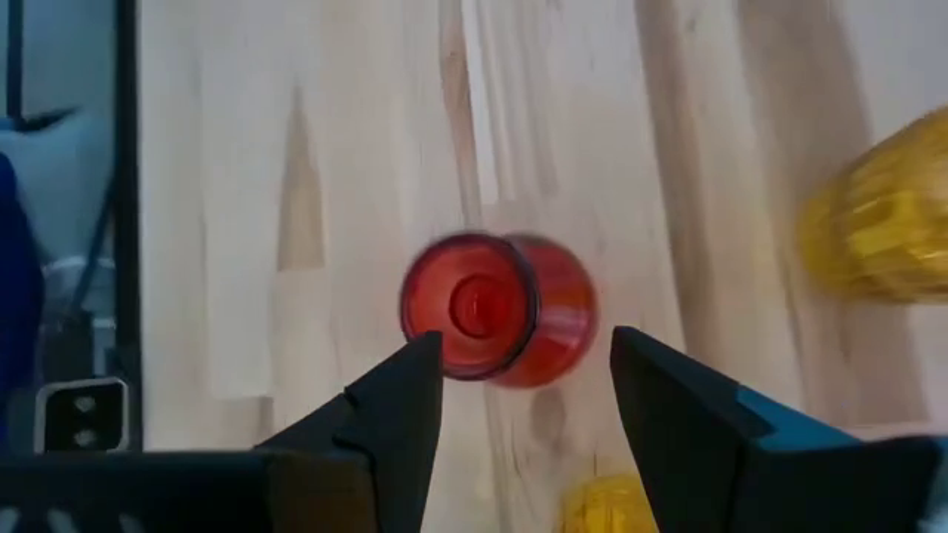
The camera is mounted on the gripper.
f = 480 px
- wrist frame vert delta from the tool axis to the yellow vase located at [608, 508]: down by 11.9 cm
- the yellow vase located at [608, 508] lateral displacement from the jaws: right by 4.4 cm
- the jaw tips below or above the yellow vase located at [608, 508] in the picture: above
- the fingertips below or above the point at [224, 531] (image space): above
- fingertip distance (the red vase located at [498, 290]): 3.5 cm
